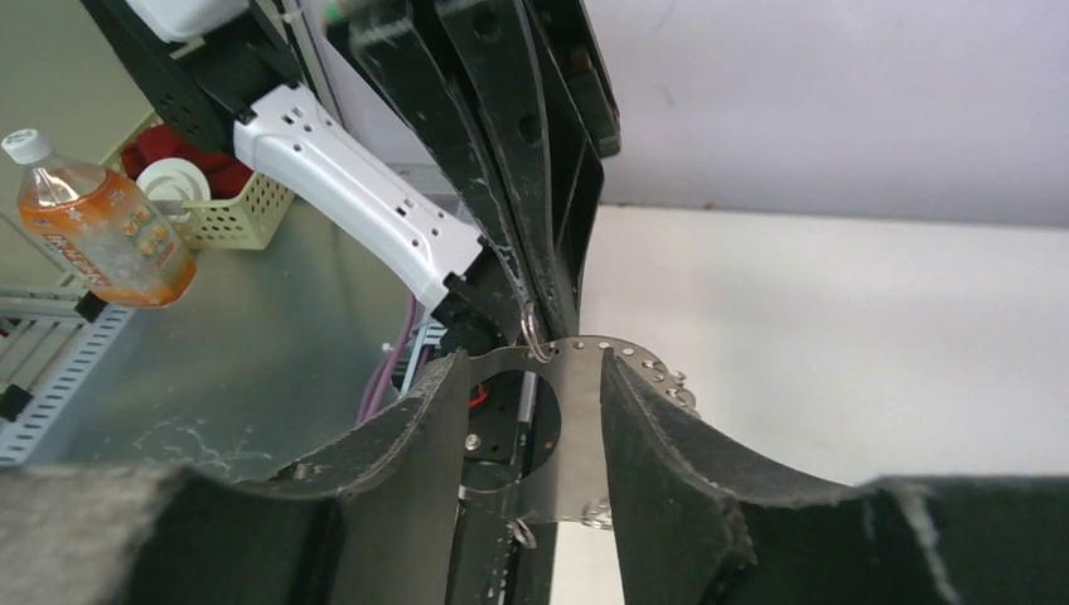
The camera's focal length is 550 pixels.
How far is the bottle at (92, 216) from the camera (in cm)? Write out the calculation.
True span ≈ 10.4 cm
Opposite edges: (56, 256), (128, 178)
Span in pixels = √((128 − 56)² + (256 − 178)²) = 106 px
Distance from the camera = focal length × true span ÷ span in pixels = 550 × 10.4 ÷ 106 = 54.0 cm
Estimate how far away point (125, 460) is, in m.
0.495
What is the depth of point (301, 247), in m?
0.663
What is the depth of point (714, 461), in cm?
7.6
